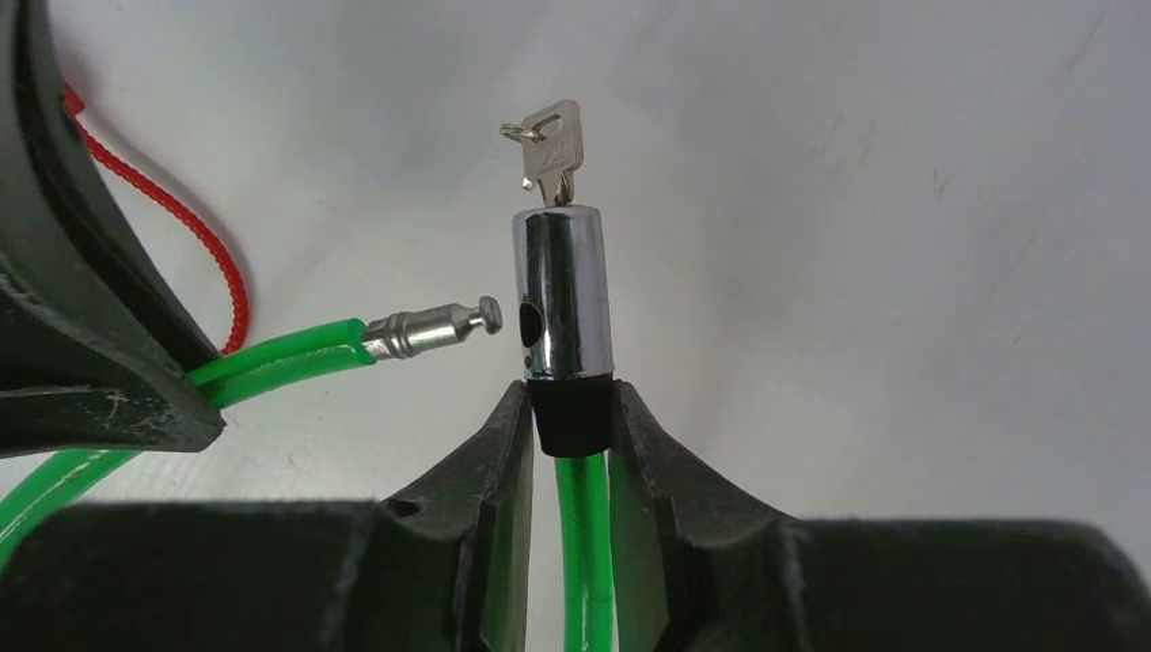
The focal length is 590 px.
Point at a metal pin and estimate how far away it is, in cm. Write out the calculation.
Position in the image: (405, 333)
Endpoints: (366, 345), (499, 308)
Size in the image = sqrt((499 - 366)^2 + (345 - 308)^2) = 138 px
True size: about 3.4 cm
Distance from the camera = focal length * true size / size in the image = 590 * 3.4 / 138 = 14.5 cm
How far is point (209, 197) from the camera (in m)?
0.231
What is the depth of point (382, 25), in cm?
23.3
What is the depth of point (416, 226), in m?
0.239
